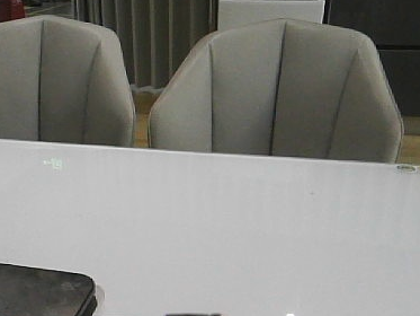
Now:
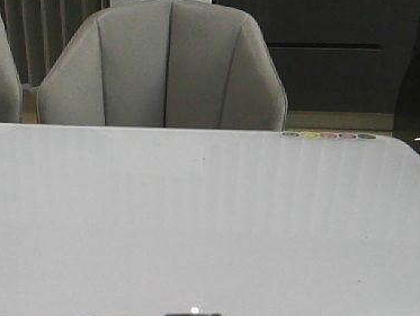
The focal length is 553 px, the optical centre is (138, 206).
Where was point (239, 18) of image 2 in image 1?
[355, 41]
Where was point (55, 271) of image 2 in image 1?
[168, 307]
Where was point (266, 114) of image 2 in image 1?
[380, 140]
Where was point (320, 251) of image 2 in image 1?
out of view
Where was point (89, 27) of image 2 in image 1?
[201, 49]
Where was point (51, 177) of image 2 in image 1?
[163, 207]
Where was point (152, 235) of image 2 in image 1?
[259, 275]
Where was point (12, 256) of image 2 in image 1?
[130, 289]
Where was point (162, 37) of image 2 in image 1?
[274, 59]
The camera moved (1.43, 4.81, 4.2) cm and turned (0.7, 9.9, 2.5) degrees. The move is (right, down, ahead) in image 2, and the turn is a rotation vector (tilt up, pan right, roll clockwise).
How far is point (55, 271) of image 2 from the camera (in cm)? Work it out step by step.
In image 1: (168, 307)
Lens distortion: small
Corrected for the turn = (168, 307) rotated by (-0.7, -9.9, -2.5) degrees = (77, 315)
Shift in y = 315 - 271 = 44 px
Pixels from centre = 315 - 206 = 109 px
Depth = (focal length * move down - pixels from centre * move ahead) / shift = (553 * 4.81 - 109 * 4.2) / 44 = (2659.93 - 457.8) / 44 = 2202.13 / 44 = 50.0 cm
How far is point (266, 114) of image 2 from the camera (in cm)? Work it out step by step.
In image 1: (380, 140)
Lens distortion: small
Corrected for the turn = (380, 140) rotated by (-0.7, -9.9, -2.5) degrees = (270, 143)
Shift in y = 143 - 114 = 29 px
Pixels from centre = 143 - 206 = -63 px
Depth = (focal length * move down - pixels from centre * move ahead) / shift = (553 * 4.81 - (-63) * 4.2) / 29 = (2659.93 - (-264.6)) / 29 = 2924.53 / 29 = 100.8 cm
